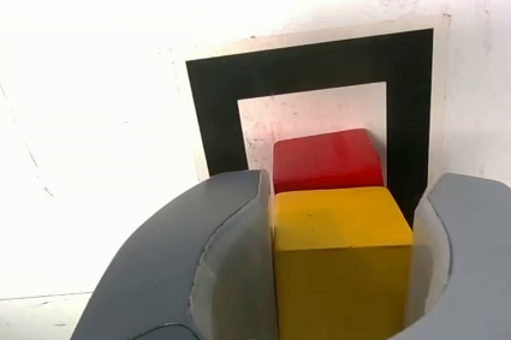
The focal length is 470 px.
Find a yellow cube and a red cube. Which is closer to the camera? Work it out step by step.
Yellow cube: at (342, 273), depth ≈ 12.0 cm
Red cube: at (327, 159), depth ≈ 17.7 cm
Compare the depths: 12.0 < 17.7
Closer: yellow cube
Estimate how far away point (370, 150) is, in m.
0.179
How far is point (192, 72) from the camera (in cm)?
19.0
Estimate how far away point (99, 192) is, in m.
0.218
